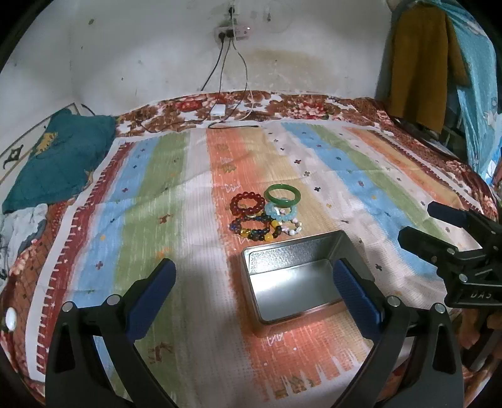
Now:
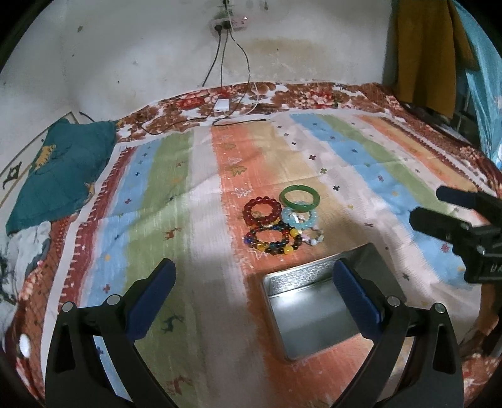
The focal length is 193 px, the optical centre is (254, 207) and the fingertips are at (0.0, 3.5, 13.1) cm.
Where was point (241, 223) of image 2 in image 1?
[228, 213]
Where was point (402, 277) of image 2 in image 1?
[375, 268]
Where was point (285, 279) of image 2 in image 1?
[263, 257]
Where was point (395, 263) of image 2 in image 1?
[368, 255]
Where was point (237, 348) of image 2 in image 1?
[216, 319]
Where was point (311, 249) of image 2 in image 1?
[289, 239]
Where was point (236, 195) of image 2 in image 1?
[225, 190]
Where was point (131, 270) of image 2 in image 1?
[125, 249]
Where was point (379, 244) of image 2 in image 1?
[354, 238]
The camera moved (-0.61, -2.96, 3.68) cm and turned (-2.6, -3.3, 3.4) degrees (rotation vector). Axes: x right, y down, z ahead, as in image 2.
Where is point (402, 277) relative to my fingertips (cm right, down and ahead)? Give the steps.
In image 1: (375, 268)
Lens distortion: too large to triangulate
Depth by eye ≈ 20.5 cm
Right of the camera ≈ 21.4 cm
Down from the camera ≈ 10.2 cm
From the fingertips = (right, down, depth) - fingertips = (21.4, 10.2, 20.5) - (0.0, 3.5, 13.1) = (21.4, 6.7, 7.4) cm
If I closed now, would that point be between the fingertips? no
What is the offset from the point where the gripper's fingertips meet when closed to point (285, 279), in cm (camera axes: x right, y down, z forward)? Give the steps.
In image 1: (263, 257)
Lens distortion: too large to triangulate
Depth by eye ≈ 19.3 cm
Right of the camera ≈ 3.3 cm
Down from the camera ≈ 7.6 cm
From the fingertips = (right, down, depth) - fingertips = (3.3, 7.6, 19.3) - (0.0, 3.5, 13.1) = (3.3, 4.1, 6.2) cm
If I closed now, would that point be between the fingertips? no
